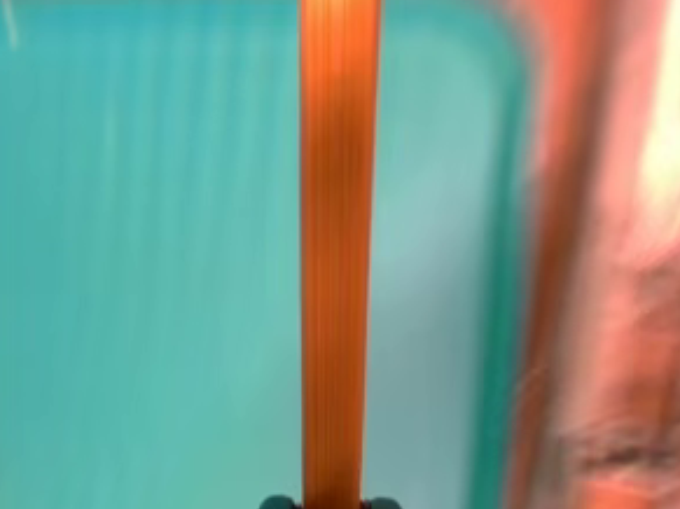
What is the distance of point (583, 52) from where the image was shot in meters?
0.31

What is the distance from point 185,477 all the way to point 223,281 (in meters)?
0.10

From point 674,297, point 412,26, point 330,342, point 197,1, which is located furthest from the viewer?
point 197,1

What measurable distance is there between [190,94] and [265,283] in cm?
9.6

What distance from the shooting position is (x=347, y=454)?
0.08 m

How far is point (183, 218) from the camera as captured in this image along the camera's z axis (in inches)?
14.08

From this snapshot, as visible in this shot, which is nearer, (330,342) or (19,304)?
(330,342)

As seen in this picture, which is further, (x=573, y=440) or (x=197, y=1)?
(x=197, y=1)

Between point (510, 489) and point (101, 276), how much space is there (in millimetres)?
214

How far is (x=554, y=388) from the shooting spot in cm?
31.3

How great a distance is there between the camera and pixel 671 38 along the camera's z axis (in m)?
0.28

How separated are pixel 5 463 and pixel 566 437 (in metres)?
0.28

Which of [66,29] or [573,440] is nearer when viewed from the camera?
[573,440]

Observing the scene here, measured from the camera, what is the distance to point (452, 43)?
0.32 m

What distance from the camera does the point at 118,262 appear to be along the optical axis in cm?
36.7

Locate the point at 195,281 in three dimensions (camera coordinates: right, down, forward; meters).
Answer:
(-0.068, 0.013, 0.356)

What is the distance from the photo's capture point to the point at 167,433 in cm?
36.1

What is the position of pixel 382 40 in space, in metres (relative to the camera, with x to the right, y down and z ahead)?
(0.018, -0.093, 0.330)

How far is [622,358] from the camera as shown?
302mm

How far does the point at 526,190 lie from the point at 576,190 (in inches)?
0.76

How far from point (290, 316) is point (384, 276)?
0.05 metres

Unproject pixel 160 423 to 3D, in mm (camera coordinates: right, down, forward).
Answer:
(-86, 81, 362)

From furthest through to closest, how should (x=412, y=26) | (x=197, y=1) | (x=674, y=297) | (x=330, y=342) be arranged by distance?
(x=197, y=1) > (x=412, y=26) > (x=674, y=297) > (x=330, y=342)
